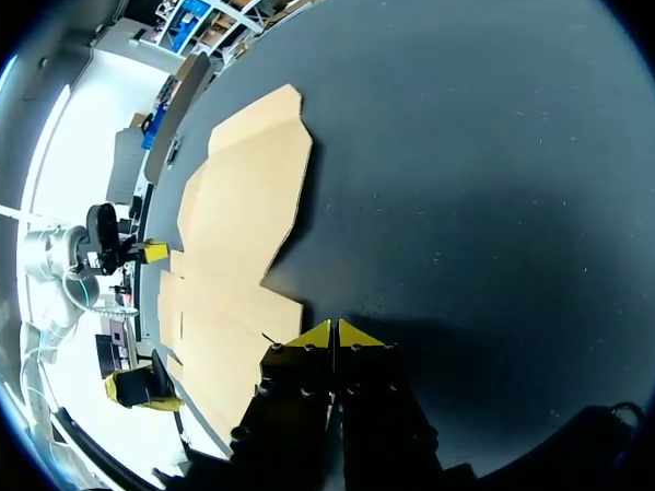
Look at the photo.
What's the additional depth of point (197, 209) compared with point (265, 143) in metres? Answer: 0.078
In this picture, how far from the camera is point (346, 78) in metres? Answer: 0.147
Tell me if point (211, 352) is beyond 0.4 m from the camera. Answer: No
Give me the depth of point (246, 155). Report lengths in metres. Answer: 0.211
What's the distance to point (471, 372) from the camera position in metres? Answer: 0.076
Tell me how far into the scene point (494, 351) sits, measured from the camera. Report lengths in metres. Answer: 0.072
